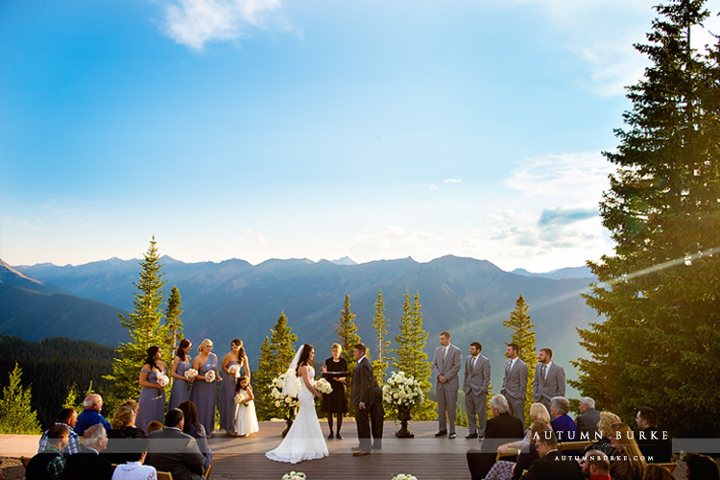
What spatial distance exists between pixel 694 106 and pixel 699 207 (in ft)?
10.4

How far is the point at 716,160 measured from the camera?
1245cm

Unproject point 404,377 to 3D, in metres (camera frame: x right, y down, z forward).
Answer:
(1.13, 3.49, 11.67)

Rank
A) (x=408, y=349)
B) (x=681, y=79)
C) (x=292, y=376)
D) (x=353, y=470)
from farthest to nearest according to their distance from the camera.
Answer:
(x=408, y=349) > (x=681, y=79) > (x=292, y=376) > (x=353, y=470)

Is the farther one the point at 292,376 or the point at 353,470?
the point at 292,376

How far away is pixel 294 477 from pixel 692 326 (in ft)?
33.8

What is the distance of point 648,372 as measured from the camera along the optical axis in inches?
452

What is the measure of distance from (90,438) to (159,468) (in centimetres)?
96

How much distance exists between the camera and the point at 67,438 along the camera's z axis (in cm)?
576

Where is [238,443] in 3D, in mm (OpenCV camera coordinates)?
(-2836, 4741, 10742)

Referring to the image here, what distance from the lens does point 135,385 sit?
109 feet

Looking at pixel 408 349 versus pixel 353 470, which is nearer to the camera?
pixel 353 470

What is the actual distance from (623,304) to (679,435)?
3379mm

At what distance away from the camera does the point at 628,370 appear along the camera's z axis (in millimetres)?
11906

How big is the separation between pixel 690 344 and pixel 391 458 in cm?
792

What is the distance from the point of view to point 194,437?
6.78 metres

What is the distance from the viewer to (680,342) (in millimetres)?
11289

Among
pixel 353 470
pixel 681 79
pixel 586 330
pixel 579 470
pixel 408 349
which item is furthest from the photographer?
pixel 408 349

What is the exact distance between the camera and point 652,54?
14438 mm

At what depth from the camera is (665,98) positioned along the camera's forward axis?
1360 cm

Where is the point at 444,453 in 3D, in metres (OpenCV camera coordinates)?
(1.76, 4.42, 9.52)

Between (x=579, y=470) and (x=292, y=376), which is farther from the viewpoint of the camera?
(x=292, y=376)

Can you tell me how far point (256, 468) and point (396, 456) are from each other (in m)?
2.76
